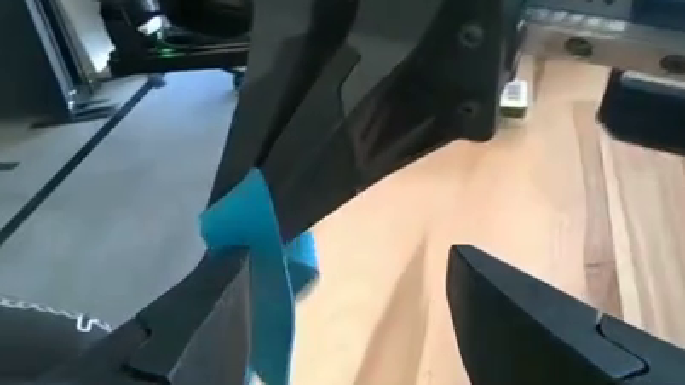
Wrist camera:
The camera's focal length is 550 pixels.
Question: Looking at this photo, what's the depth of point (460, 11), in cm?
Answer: Roughly 12.3 centimetres from the viewpoint.

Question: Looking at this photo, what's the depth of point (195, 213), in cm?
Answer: Around 171.8 centimetres.

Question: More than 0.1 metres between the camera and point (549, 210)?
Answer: Yes

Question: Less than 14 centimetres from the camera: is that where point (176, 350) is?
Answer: Yes

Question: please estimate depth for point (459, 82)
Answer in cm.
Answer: About 14.0 centimetres.

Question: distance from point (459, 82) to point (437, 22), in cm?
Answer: The distance is about 2.1 centimetres.

